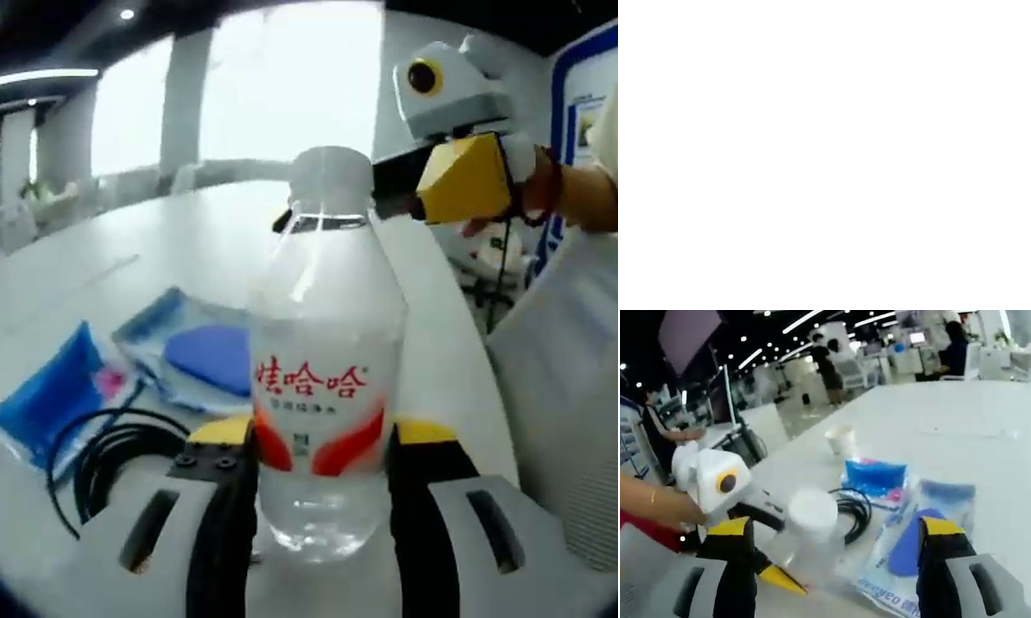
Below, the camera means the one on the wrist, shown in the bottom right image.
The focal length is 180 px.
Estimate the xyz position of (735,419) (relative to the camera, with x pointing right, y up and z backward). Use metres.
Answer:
(-0.346, 0.160, -0.631)

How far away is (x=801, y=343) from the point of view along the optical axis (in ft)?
14.796

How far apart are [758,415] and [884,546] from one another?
6.508ft

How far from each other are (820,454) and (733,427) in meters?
0.359

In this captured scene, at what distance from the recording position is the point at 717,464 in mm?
156

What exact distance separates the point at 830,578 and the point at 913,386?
96.0 centimetres

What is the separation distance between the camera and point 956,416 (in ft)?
1.410

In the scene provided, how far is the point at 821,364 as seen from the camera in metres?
3.133

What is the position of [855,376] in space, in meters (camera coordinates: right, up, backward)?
(0.468, 1.375, -2.638)

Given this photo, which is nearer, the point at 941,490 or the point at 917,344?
the point at 941,490

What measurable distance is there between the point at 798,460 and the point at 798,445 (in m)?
0.111

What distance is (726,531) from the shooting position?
90 mm

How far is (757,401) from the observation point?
4974 mm

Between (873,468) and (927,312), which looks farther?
(927,312)

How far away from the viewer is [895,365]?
3.972 metres

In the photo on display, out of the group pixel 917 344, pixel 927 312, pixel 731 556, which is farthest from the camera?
pixel 917 344

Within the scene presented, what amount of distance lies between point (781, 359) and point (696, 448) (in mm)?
5585

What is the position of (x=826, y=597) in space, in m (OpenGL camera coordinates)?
(-0.002, -0.173, -0.190)

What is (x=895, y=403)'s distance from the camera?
27.06 inches

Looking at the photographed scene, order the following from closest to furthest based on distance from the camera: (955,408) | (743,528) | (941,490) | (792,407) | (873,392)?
(743,528), (941,490), (955,408), (873,392), (792,407)

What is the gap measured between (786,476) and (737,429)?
0.308 m

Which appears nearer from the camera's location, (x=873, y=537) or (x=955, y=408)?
(x=873, y=537)

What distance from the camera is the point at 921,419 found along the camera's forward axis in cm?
49.7
